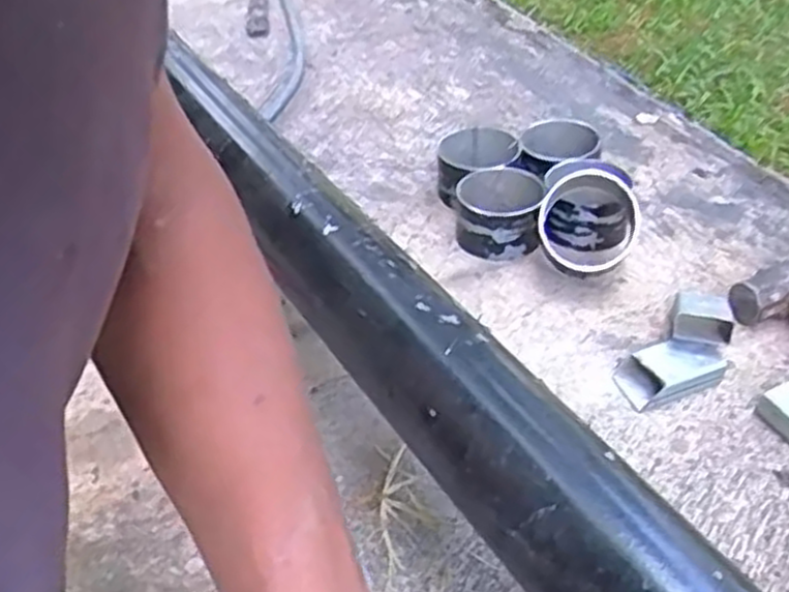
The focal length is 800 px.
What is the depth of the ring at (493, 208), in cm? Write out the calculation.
Edges: (499, 166), (499, 261)
Real span: about 7.9 cm
Span in pixels = 261 - 166 = 95 px
Distance = focal length * real span / span in pixels = 800 * 7.9 / 95 = 66.5 cm
